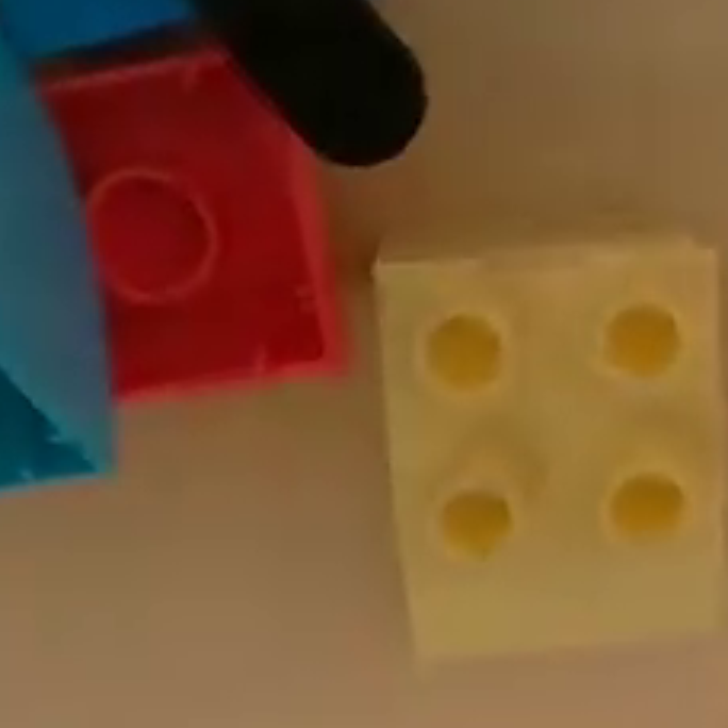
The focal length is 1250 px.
Prompt: From the camera's view, is it untrue that the red block @ 186,215 is not to the left of the yellow block @ 560,448?
Response: yes

Prompt: To move the red block @ 186,215 onto the spot of the yellow block @ 560,448 by the shortest path, which way does it go in the image, left or right?
Response: right

